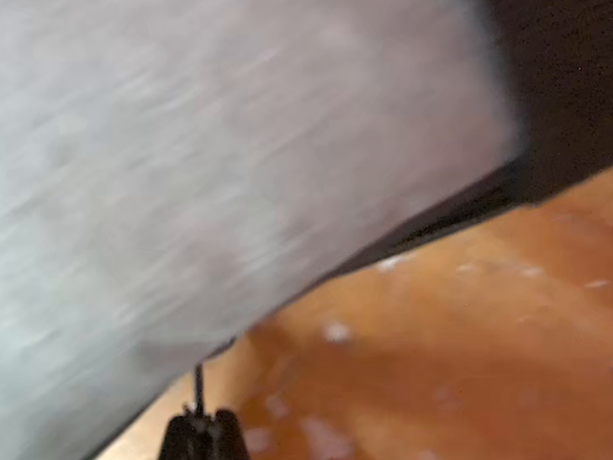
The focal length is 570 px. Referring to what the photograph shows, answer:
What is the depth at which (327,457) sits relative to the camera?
117 mm

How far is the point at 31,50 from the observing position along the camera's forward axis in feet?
0.224

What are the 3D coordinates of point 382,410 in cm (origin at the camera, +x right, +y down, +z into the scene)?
(1.3, 3.1, 11.7)

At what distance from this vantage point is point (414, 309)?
11.8 centimetres

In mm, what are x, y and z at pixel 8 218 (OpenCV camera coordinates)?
(-41, -1, 74)

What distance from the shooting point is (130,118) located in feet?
0.238

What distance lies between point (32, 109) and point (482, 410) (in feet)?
0.308

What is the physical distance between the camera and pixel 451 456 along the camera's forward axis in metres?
0.117

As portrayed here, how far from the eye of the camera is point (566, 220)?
119mm

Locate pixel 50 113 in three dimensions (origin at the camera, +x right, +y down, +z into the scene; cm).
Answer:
(-3.4, -1.4, 7.0)

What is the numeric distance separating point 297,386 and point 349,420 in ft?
0.036

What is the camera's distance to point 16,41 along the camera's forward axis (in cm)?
6.8

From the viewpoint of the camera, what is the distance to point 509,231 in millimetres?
118

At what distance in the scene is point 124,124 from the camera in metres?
0.073
